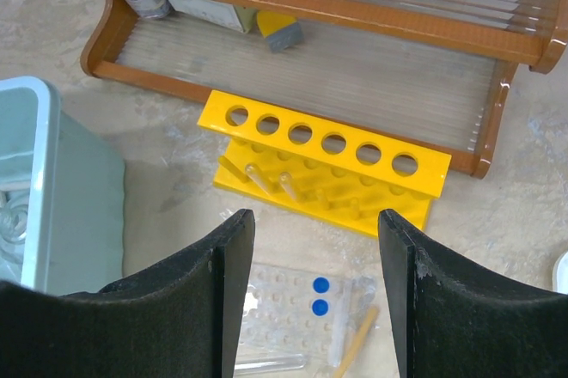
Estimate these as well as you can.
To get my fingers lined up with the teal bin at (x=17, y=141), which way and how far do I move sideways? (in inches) 12.7 in to the left
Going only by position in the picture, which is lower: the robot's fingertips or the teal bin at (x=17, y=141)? the robot's fingertips
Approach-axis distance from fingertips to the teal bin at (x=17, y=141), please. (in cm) 19.4 cm
